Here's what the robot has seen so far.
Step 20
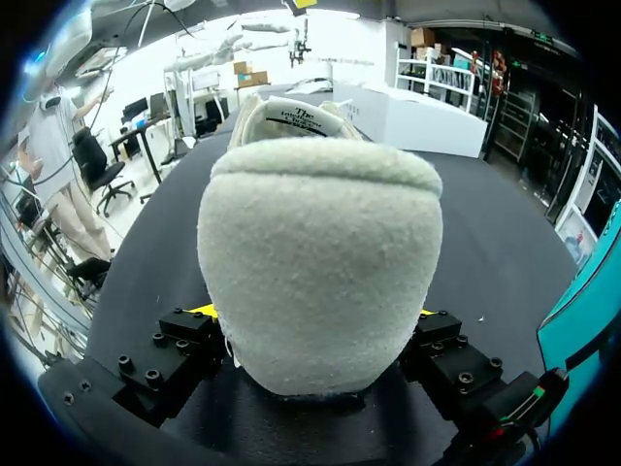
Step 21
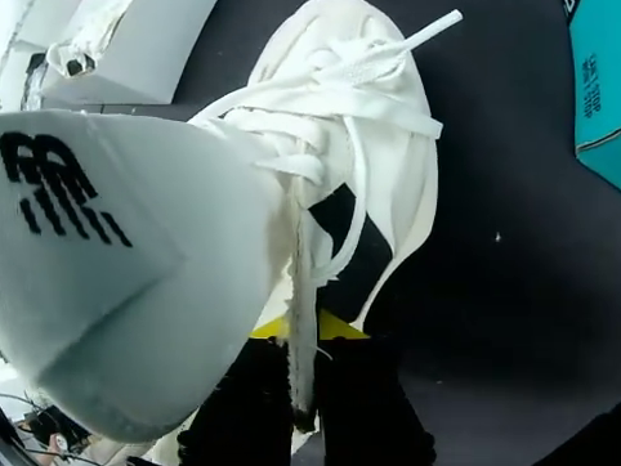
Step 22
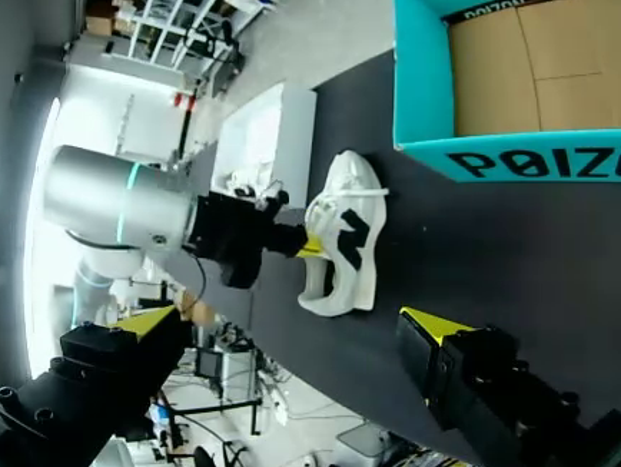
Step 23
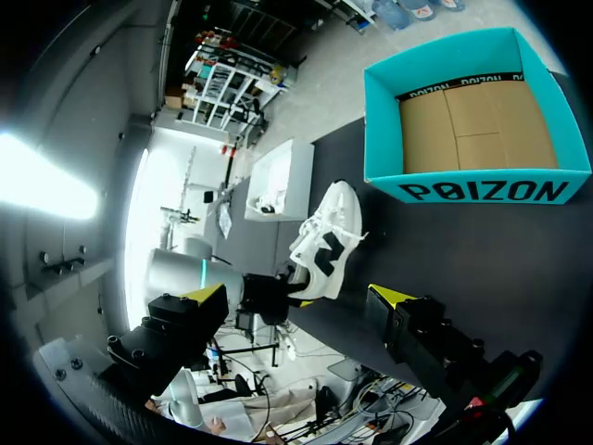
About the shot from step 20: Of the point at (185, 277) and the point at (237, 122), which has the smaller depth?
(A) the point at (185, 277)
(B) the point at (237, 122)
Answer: (B) the point at (237, 122)
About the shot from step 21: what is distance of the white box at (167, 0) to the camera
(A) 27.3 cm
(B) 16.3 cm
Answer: (B) 16.3 cm
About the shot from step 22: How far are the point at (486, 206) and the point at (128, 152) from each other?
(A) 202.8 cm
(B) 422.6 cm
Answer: (B) 422.6 cm
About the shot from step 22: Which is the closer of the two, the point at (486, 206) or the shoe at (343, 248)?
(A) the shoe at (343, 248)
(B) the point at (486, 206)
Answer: (B) the point at (486, 206)
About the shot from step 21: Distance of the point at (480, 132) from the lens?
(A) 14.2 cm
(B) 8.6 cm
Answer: (A) 14.2 cm
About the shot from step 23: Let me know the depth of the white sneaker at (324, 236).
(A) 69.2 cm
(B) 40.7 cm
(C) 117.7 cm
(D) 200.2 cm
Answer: (B) 40.7 cm
